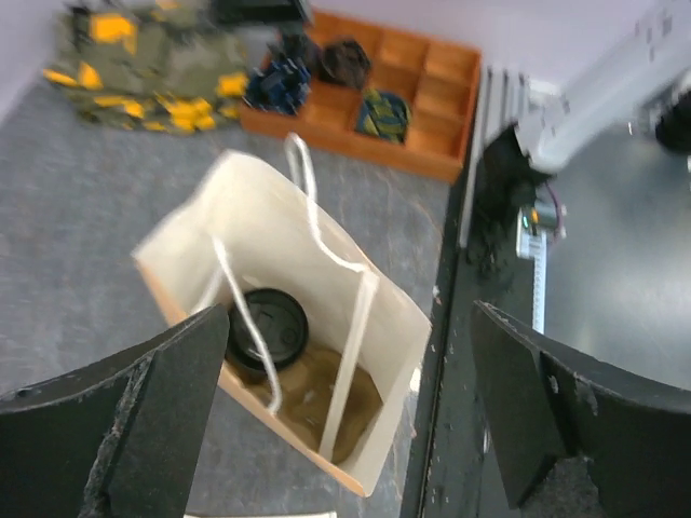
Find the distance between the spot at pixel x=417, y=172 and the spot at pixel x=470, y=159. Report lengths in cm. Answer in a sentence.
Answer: I get 10.0 cm.
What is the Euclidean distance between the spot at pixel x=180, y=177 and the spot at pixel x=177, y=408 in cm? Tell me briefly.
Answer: roughly 58.9 cm
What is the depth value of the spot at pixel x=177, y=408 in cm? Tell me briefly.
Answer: 10.6 cm or so.
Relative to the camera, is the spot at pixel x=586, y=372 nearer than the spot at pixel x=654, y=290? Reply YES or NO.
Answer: YES
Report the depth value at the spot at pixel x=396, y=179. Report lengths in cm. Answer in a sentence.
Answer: That's 66.2 cm.
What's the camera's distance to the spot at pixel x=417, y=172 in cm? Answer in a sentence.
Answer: The camera is 66.4 cm from the spot at pixel x=417, y=172.
